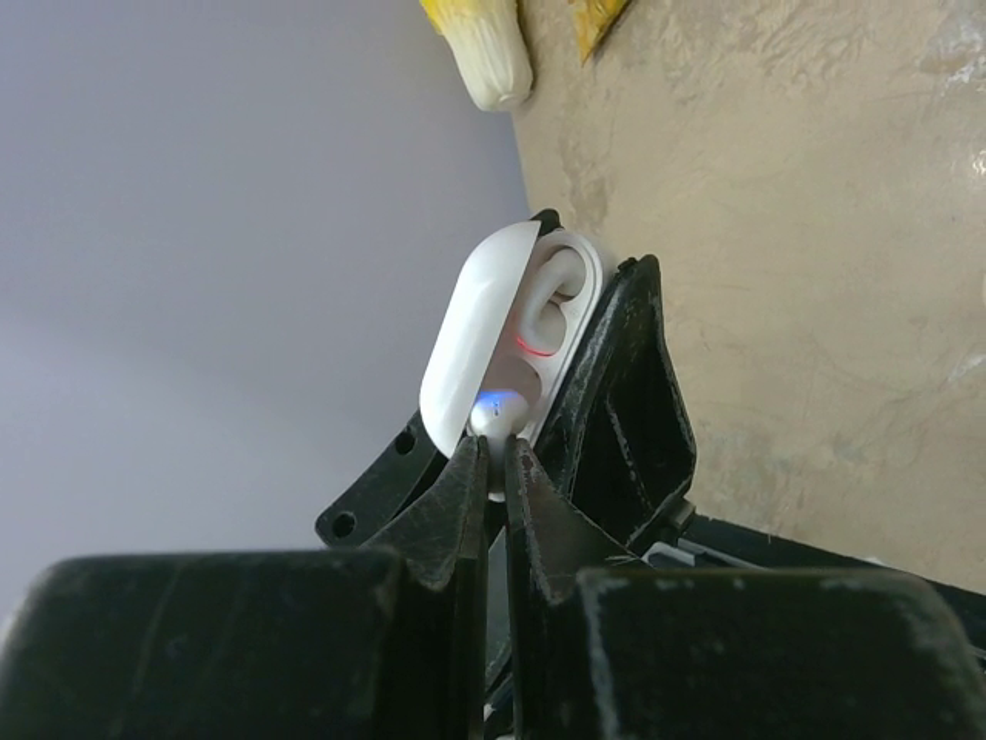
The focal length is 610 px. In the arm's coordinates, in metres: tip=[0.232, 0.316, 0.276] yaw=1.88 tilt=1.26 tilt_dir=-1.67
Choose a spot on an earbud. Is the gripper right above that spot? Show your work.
Earbud: at (560, 276)
Going straight down, the gripper lands at: (562, 439)
Error right in the picture ≈ -0.008 m
Error up in the picture ≈ 0.040 m
Picture right, in the arm's axes = (cos(yaw), sin(yaw)) = (cos(1.88), sin(1.88)) = (-0.304, 0.953)
Picture up, in the arm's axes = (-sin(yaw), cos(yaw)) = (-0.953, -0.304)
Move = error right · picture right + error up · picture up = -0.008 · (-0.304, 0.953) + 0.040 · (-0.953, -0.304) = (-0.036, -0.020) m
New position = tip + move = (0.232, 0.316) + (-0.036, -0.020) = (0.196, 0.296) m
Length of the move = √((-0.036)² + (-0.020)²) = 0.041 m
Lined up (within 0.02 m)? 0.041 ≥ 0.02, so no
